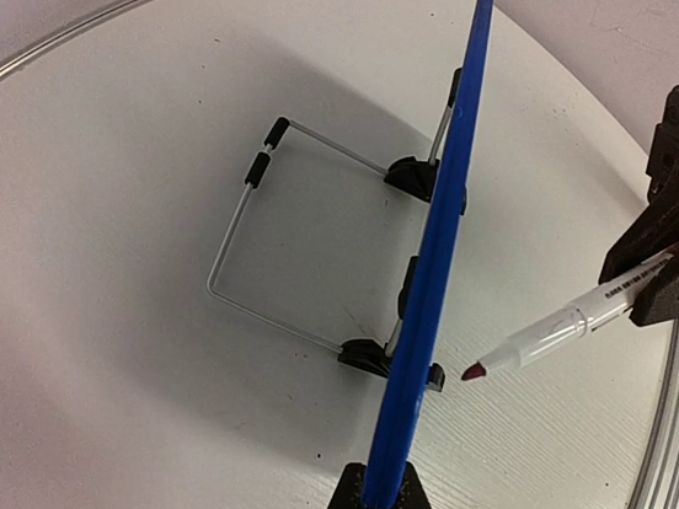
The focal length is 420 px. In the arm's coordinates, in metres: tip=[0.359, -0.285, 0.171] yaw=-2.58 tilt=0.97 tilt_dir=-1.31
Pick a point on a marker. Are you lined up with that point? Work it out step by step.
Marker: at (610, 299)
Where the gripper would land if lowered straight down: (277, 462)
Error right in the image ≈ 0.051 m
Error up in the image ≈ 0.041 m
Image right, in the arm's axes = (cos(yaw), sin(yaw)) = (cos(-2.58), sin(-2.58)) = (-0.846, -0.533)
Image up, in the arm's axes = (-sin(yaw), cos(yaw)) = (0.533, -0.846)
Move = error right × image right + error up × image up = 0.051 × (-0.846, -0.533) + 0.041 × (0.533, -0.846) = (-0.021, -0.062) m
New position = tip + move = (0.359, -0.285) + (-0.021, -0.062) = (0.338, -0.347) m
Distance to move = √((-0.021)² + (-0.062)²) = 0.065 m
Lined up (within 0.02 m)? 0.065 ≥ 0.02, so no
